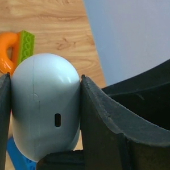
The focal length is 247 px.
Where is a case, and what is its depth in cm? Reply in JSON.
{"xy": [45, 101], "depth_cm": 12.6}
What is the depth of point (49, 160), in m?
0.132
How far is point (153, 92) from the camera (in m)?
0.154
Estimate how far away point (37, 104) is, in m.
0.127
